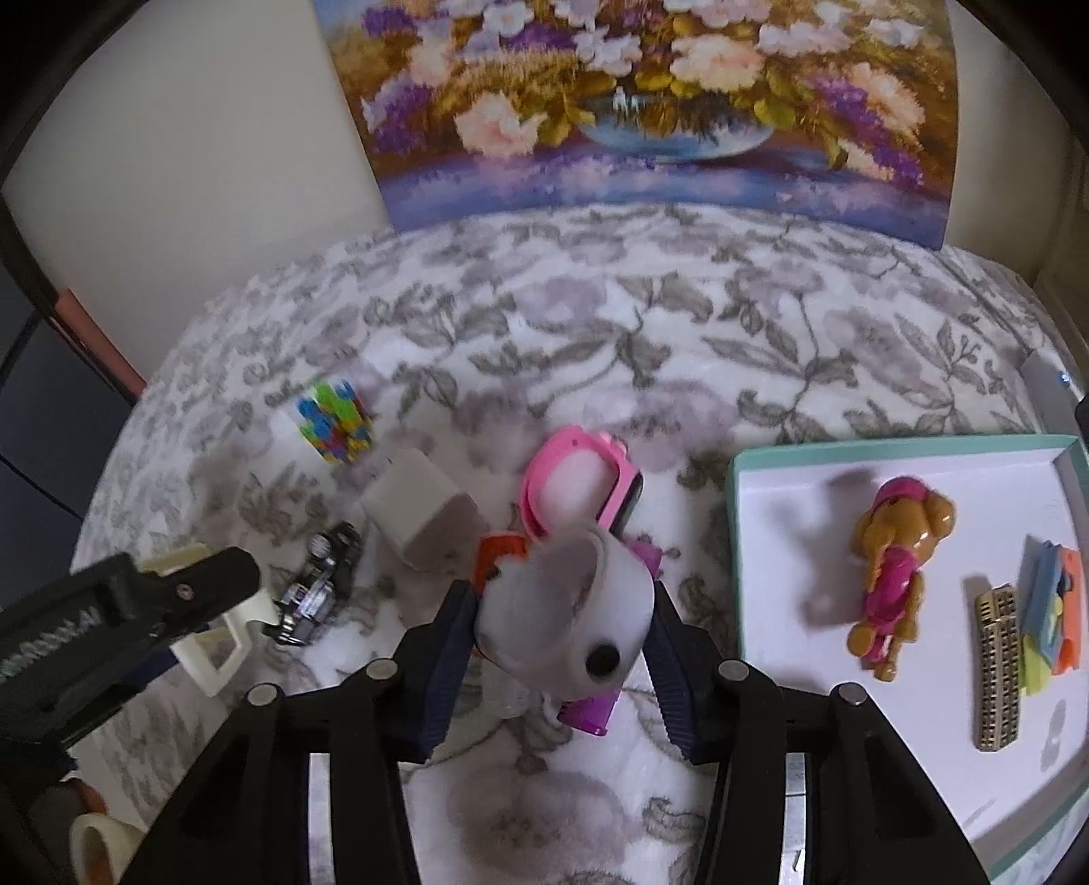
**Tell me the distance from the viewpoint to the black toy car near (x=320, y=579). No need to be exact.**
0.17 m

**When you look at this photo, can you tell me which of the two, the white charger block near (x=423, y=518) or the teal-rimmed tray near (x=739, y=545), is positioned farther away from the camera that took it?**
The white charger block

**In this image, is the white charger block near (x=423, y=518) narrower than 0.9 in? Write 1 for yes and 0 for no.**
0

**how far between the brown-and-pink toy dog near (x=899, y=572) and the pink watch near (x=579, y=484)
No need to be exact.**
0.15 m

